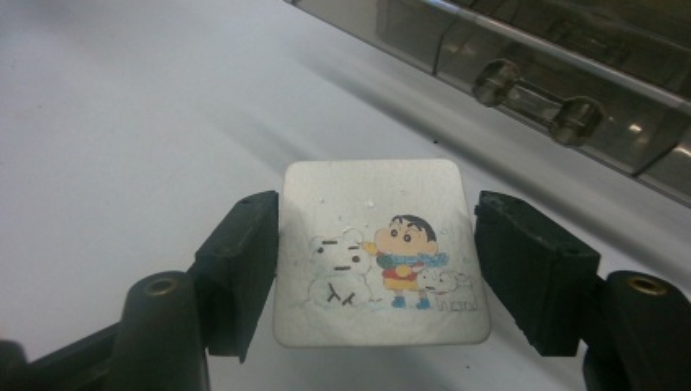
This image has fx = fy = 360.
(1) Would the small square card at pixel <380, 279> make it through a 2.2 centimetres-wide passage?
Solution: No.
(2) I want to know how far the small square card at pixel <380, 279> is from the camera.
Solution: The small square card at pixel <380, 279> sits about 0.08 metres away.
